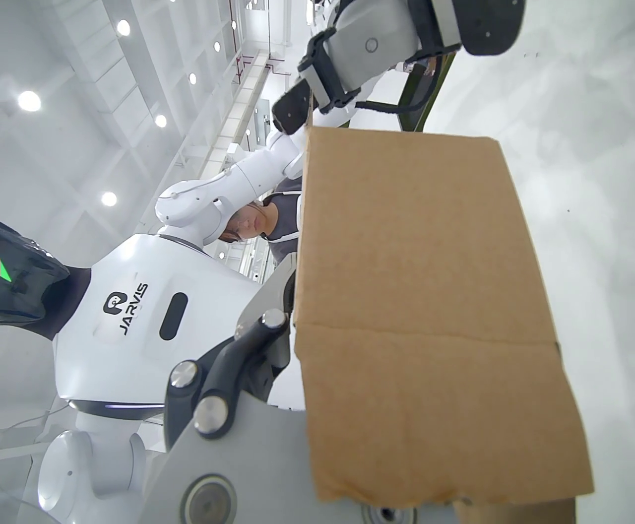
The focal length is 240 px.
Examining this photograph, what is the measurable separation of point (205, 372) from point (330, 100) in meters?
0.189

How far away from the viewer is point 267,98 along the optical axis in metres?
6.506

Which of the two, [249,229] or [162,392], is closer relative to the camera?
[162,392]

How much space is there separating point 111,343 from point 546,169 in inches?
22.44

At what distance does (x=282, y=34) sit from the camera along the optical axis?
244.83 inches

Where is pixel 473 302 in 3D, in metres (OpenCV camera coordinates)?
(0.046, 0.015, 0.064)

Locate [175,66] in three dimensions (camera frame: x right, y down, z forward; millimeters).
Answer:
(-2826, -3919, 4781)

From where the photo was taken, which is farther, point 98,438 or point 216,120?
point 216,120

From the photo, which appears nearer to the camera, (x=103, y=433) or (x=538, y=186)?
(x=538, y=186)

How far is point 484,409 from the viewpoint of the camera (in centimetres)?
5.2

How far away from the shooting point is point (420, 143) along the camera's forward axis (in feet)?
0.313

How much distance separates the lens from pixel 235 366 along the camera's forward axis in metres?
0.067

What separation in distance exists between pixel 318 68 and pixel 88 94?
5588 millimetres

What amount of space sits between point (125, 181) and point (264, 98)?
4.325 meters

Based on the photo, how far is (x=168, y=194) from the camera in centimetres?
49.0

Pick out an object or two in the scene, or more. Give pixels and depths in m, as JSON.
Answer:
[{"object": "cardboard", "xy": [421, 278], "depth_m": 0.068}]

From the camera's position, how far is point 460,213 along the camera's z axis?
79 millimetres

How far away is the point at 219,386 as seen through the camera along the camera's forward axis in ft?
0.201
